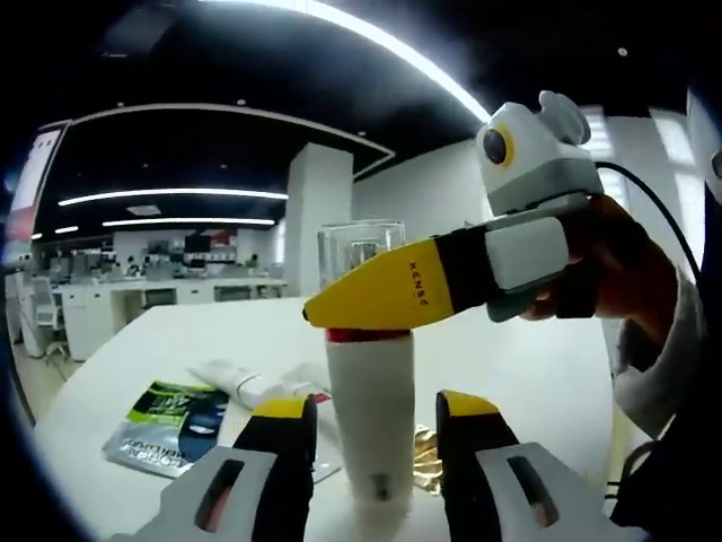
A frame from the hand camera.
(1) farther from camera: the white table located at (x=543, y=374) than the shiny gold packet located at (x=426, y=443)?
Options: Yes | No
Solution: Yes
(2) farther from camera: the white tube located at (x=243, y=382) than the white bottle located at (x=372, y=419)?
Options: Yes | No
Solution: Yes
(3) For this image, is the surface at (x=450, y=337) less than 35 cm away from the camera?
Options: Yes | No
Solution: No
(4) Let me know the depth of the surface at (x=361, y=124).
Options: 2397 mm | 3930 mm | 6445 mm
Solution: 2397 mm
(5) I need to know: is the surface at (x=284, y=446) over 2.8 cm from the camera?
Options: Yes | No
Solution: Yes
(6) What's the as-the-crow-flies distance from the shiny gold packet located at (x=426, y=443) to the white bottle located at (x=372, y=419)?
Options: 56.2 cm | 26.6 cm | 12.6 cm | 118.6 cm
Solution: 12.6 cm
